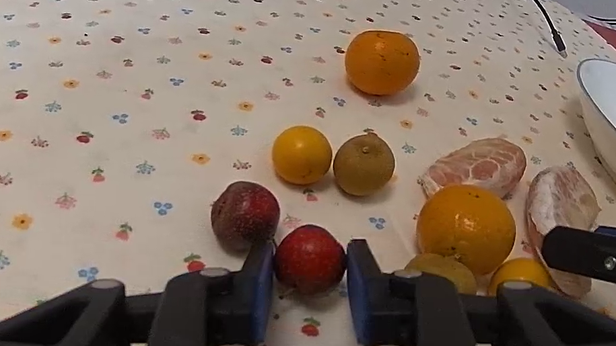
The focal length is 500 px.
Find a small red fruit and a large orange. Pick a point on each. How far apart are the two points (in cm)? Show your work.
Small red fruit: at (309, 261), depth ≈ 14.9 cm
Large orange: at (380, 58), depth ≈ 27.1 cm
Difference across the image ≈ 8.8 cm
Depth difference = 27.1 − 14.9 = 12.2 cm
Straight-line distance = √(difference across the image² + depth difference²) = √(8.8² + 12.2²) = 15.0 cm
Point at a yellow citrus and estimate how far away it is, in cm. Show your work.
Position in the image: (301, 155)
Edges: (271, 155), (332, 155)
Apparent size = 332 − 271 = 61 px
Actual size ≈ 2.5 cm
Depth = focal length × actual size ÷ apparent size = 500 × 2.5 ÷ 61 = 20.5 cm
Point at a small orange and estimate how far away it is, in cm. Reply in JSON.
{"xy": [518, 267], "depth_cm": 17.9}
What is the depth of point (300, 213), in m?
0.20
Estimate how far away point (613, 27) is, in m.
0.69
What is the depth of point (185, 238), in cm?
17.7
